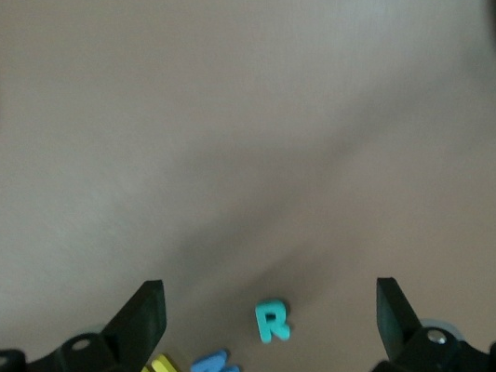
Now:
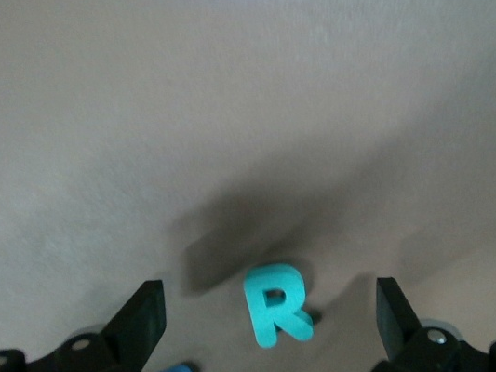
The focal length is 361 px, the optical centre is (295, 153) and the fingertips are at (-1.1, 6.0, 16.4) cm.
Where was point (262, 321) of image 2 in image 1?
[264, 329]
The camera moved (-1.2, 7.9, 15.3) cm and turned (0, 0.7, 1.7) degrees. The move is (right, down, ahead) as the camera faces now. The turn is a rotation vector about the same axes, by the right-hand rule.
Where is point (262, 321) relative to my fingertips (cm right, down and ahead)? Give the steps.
Match in image 1: (264, 329)
Lens distortion: small
With the camera's turn undone = (264, 329) rotated by (0, -0.7, -1.7) degrees = (265, 330)
Disparity in y = 330 - 321 = 9 px, too small to triangulate
Depth ≈ 16.0 cm
Right of the camera = (x - centre x) × depth / focal length = (262 - 295) × 16.0 / 361 = -1.5 cm
Down from the camera = (y - centre y) × depth / focal length = (321 - 153) × 16.0 / 361 = 7.4 cm
From the fingertips = (right, down, depth) - fingertips = (-1.5, 7.4, 16.0) - (-1.1, 6.0, 16.4) = (-0.4, 1.4, -0.4) cm
If I closed now, would that point be between the fingertips? maybe
